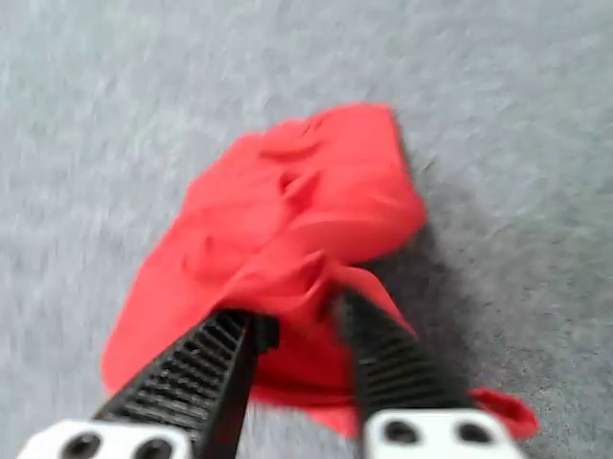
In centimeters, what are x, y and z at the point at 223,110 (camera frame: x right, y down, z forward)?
(-6.2, -9.8, 37.5)

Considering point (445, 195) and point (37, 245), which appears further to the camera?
point (37, 245)

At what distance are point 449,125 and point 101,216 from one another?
0.954 feet

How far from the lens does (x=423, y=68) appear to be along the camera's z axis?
336 mm

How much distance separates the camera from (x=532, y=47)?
0.323 m

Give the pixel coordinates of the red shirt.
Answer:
(306, 211)

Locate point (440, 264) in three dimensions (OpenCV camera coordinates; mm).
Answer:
(99, 27, 298)

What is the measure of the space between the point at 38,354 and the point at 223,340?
312 millimetres

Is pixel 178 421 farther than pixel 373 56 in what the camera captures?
No

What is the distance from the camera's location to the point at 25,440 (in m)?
0.328

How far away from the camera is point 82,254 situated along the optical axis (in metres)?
0.365

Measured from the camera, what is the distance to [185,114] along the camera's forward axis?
1.252 ft

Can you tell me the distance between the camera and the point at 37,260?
373 millimetres

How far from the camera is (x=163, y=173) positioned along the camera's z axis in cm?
37.1

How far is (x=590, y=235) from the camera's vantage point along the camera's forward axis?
0.924 ft

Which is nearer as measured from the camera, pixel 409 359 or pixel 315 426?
pixel 409 359

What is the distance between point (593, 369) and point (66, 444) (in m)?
0.295

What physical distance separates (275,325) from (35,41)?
0.459 meters
